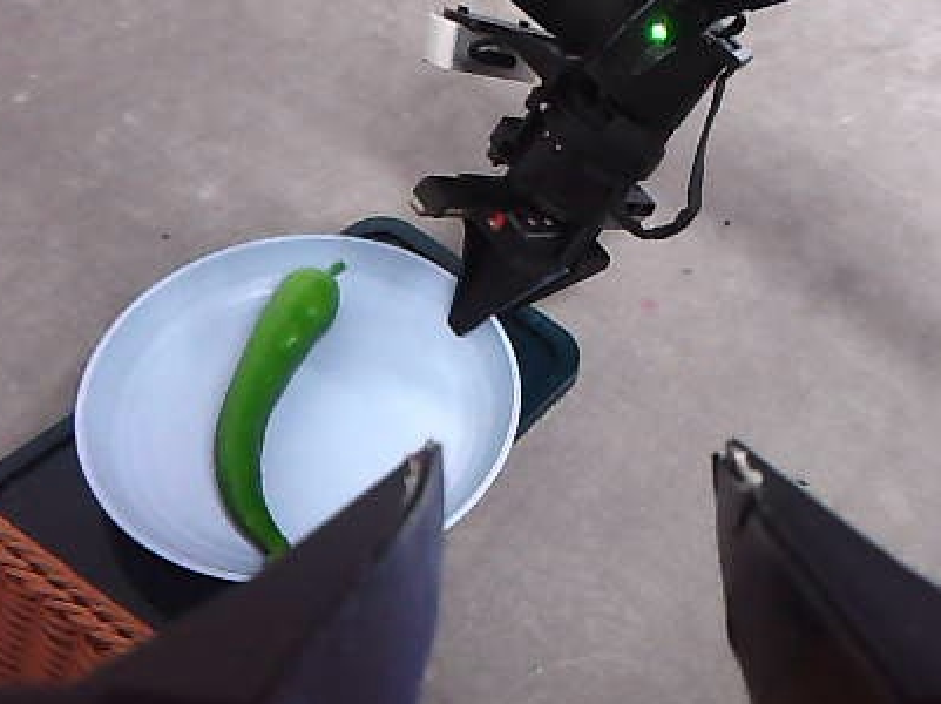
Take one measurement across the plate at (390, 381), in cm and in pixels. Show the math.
True size ≈ 20.6 cm
Opposite edges: (78, 454), (507, 344)
Size in pixels = √((507 - 78)² + (454 - 344)²) = 443 px
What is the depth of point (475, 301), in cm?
52.4
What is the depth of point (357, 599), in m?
0.09
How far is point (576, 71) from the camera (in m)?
0.44
